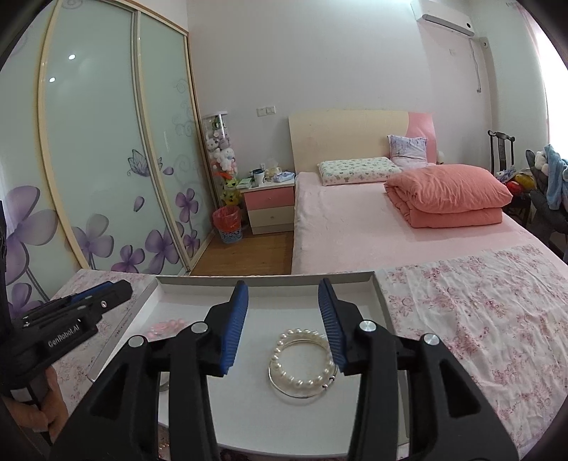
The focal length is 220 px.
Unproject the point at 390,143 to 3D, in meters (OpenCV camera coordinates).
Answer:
(0.989, -0.806, 1.747)

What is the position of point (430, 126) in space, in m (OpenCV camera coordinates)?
(1.493, -1.057, 1.674)

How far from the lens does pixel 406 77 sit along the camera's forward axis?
1.54 m

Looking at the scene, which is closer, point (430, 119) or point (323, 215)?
point (323, 215)

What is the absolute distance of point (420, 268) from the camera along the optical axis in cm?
28.9

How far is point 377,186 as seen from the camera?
1.49 meters

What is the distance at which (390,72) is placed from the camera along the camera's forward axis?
5.094 feet

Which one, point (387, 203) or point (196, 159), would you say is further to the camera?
point (196, 159)

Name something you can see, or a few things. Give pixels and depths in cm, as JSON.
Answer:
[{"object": "pearls", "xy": [302, 358], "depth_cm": 20.0}]

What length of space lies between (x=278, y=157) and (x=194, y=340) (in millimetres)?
2140

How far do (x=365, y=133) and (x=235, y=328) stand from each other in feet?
6.96

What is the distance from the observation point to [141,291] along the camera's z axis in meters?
0.33

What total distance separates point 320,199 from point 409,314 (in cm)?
125.1

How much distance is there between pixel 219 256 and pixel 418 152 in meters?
2.07

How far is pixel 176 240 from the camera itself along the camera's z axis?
5.043 ft

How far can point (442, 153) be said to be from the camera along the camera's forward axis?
176.7 cm

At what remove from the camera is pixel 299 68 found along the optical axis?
165.4 cm
